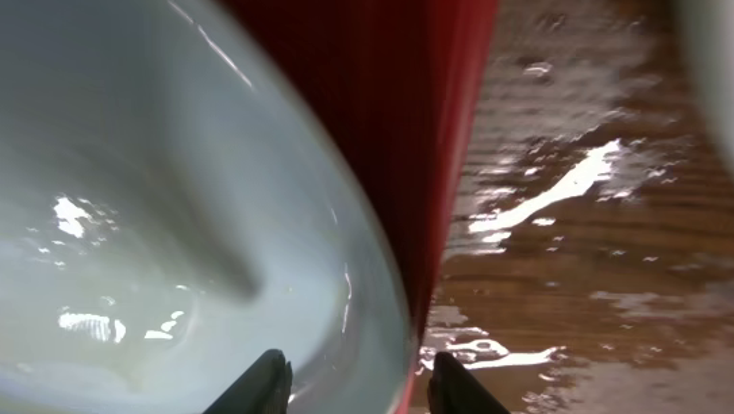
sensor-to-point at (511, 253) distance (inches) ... 4.1
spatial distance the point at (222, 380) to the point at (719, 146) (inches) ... 5.6
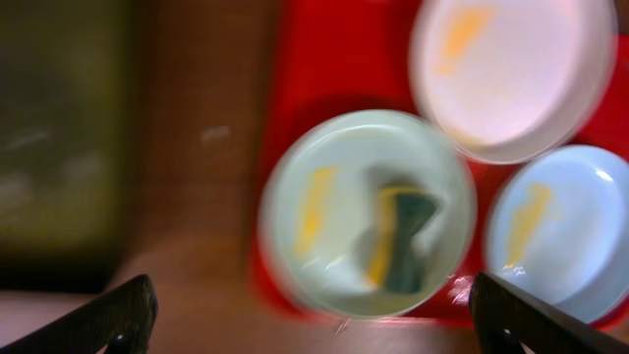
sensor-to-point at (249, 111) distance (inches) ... 10.8
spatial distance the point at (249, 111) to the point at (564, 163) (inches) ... 12.4
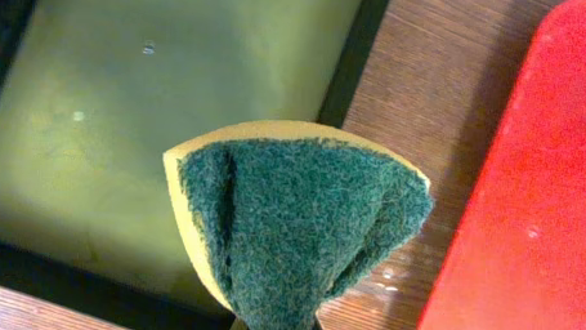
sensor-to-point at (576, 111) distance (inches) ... 11.3
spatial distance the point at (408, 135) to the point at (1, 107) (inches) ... 9.4
